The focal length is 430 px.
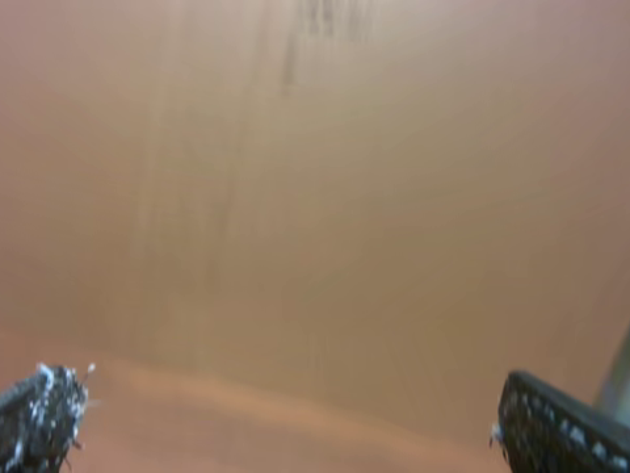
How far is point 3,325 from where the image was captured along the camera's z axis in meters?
0.765

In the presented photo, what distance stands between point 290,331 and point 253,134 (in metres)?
0.336

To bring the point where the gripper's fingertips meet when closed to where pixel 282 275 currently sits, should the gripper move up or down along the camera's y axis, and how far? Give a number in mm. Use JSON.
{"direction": "down", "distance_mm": 31}

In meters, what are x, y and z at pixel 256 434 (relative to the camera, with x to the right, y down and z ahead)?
(-0.092, 0.310, 0.662)

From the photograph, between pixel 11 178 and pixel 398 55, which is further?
pixel 11 178

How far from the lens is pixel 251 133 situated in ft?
2.241

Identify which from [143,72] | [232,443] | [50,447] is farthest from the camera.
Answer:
[143,72]

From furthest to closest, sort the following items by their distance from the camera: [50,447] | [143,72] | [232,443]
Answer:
[143,72] > [232,443] > [50,447]

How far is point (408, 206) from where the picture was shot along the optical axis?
687 mm

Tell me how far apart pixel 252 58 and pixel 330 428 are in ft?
2.030

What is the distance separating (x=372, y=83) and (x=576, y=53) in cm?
29.8

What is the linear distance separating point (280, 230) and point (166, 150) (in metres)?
0.232

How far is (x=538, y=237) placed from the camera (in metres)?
0.682

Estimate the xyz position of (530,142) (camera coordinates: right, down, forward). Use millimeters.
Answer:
(327, -143, 660)

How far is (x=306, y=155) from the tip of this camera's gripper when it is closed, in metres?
0.611

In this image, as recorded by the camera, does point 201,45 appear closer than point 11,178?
Yes

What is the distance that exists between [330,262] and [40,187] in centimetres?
52.2

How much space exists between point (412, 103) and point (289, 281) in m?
0.347

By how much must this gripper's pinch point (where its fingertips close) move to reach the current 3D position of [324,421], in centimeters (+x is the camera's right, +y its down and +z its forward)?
(2.1, 28.5, 64.4)

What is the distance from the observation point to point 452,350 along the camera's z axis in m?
0.720

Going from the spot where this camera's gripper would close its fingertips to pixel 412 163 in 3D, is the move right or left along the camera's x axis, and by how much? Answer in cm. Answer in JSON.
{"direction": "right", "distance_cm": 15.7}

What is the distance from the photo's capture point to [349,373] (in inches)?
29.04

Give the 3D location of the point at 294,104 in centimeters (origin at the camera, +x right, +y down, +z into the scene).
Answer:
(-3.3, -20.9, 67.2)

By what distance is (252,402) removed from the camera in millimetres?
739

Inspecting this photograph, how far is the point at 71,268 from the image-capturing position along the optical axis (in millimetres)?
739

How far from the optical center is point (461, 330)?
0.713 m

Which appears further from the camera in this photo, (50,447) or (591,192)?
(591,192)
